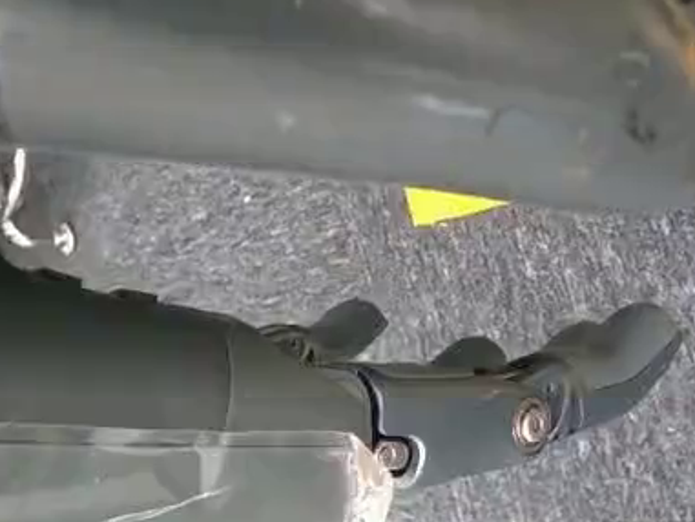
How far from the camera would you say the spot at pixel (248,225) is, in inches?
Close to 36.9 in.
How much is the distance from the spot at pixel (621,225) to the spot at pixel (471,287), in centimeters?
Somewhere around 16.6 cm.
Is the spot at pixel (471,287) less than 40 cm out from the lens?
nope
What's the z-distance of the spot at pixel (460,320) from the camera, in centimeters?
76.4 cm from the camera.
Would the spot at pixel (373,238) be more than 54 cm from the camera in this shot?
yep
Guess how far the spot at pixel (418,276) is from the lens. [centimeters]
The camera is 78.9 cm from the spot at pixel (418,276).
